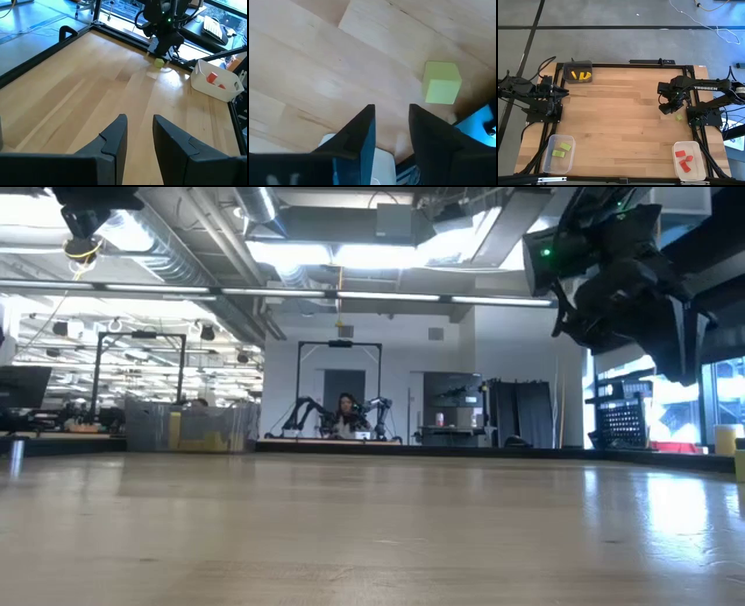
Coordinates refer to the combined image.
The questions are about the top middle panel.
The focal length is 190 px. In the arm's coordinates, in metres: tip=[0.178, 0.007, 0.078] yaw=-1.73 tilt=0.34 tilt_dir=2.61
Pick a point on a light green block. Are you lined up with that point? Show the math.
Light green block: pixel (442, 81)
Where the gripper would land: (402, 44)
Offset right in the picture ≈ 0.037 m
Offset up in the picture ≈ -0.016 m
Picture right, in the arm's axes = (cos(yaw), sin(yaw)) = (cos(-1.73), sin(-1.73)) = (-0.159, -0.987)
Picture up, in the arm's axes = (-sin(yaw), cos(yaw)) = (0.987, -0.159)
Move = offset right · picture right + offset up · picture up = 0.037 · (-0.159, -0.987) + (-0.016) · (0.987, -0.159) = (-0.022, -0.034) m
New position = tip + move = (0.178, 0.007) + (-0.022, -0.034) = (0.156, -0.027) m
Distance to move = √((-0.022)² + (-0.034)²) = 0.040 m
Lined up (within 0.02 m)? 0.040 ≥ 0.02, so no
